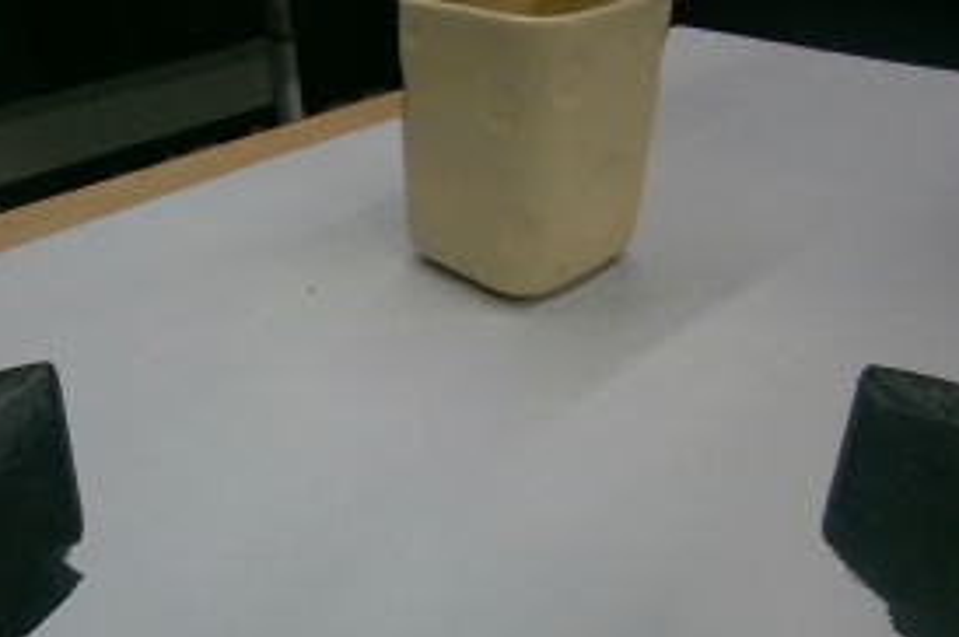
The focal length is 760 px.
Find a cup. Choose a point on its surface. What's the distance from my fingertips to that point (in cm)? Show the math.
Where the fingertips would meet: at (467, 434), depth ≈ 11.2 cm
Cup: at (530, 71), depth ≈ 25.6 cm
Forward = object depth - fingertip depth = 25.6 - 11.2 = 14.4 cm
Right of the fingertips ≈ 3.4 cm
Down from the fingertips ≈ -12.0 cm
Distance = sqrt(forward^2 + right^2 + down^2) = sqrt(14.4^2 + 3.4^2 + (-12.0)^2) = 19.1 cm
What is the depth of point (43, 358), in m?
0.30
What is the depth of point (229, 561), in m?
0.22
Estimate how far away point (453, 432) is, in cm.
26.0
